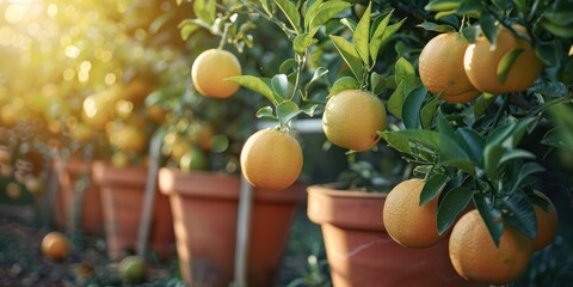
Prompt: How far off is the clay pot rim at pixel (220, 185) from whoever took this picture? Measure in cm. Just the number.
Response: 201.8

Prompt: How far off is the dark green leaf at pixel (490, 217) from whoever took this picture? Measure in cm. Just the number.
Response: 97.3

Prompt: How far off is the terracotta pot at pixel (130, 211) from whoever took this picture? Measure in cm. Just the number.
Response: 257.0

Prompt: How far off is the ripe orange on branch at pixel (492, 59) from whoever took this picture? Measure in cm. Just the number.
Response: 95.8

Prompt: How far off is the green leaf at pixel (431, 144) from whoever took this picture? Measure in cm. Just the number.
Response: 96.3

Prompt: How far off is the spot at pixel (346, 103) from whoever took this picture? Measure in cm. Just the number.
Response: 108.9

